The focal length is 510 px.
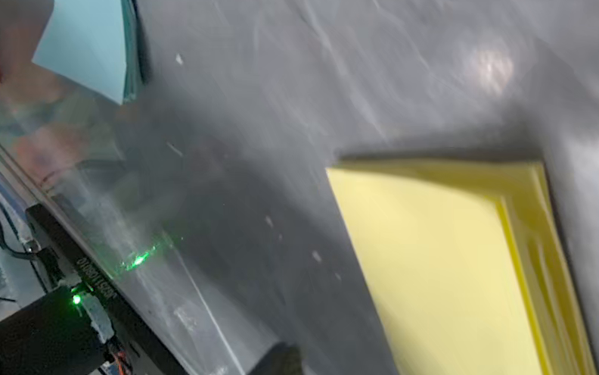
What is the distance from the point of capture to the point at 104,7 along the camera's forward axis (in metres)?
0.239

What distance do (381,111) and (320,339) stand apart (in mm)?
120

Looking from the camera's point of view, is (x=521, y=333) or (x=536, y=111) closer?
(x=536, y=111)

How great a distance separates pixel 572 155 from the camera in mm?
102

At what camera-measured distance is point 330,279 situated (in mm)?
206

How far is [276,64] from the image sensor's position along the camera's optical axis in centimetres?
17.2

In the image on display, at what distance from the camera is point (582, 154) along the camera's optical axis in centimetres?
10.0

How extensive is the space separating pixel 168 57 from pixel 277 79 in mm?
71

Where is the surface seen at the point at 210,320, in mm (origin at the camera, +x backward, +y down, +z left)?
(-324, 65, 43)

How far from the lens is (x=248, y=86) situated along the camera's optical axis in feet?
0.625

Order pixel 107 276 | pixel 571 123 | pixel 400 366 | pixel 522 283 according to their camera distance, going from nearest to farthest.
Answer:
1. pixel 571 123
2. pixel 522 283
3. pixel 400 366
4. pixel 107 276

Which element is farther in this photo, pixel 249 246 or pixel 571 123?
pixel 249 246

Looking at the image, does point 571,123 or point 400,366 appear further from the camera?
point 400,366

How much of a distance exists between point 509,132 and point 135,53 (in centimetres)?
18.1

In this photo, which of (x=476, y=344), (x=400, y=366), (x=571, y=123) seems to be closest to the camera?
(x=571, y=123)

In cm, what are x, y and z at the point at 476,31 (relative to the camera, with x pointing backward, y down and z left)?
(-10.7, -3.2, -3.9)

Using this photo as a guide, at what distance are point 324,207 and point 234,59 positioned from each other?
0.058 metres

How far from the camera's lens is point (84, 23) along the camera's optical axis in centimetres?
26.0

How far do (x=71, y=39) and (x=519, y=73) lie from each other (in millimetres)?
231

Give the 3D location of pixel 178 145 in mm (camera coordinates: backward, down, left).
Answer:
(-258, -20, 52)

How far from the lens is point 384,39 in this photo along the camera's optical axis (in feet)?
0.427

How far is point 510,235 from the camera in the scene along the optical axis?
0.116 m

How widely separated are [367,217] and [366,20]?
5.9 cm
